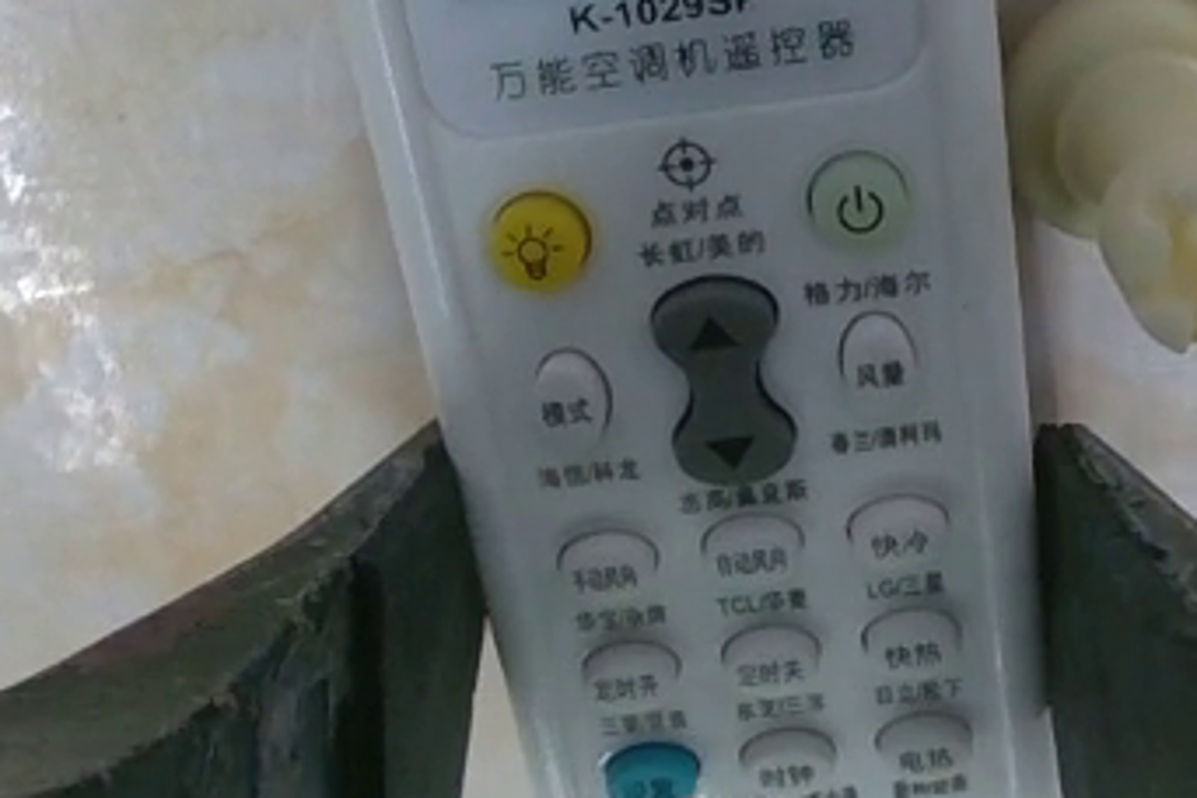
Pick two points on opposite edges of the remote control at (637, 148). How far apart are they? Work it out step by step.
True size ≈ 4.8 cm
Edge pixels: (384, 177), (1000, 107)
Apparent size = √((1000 - 384)² + (177 - 107)²) = 620 px
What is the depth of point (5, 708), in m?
0.081
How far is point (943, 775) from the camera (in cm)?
13.8
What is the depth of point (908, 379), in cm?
12.5
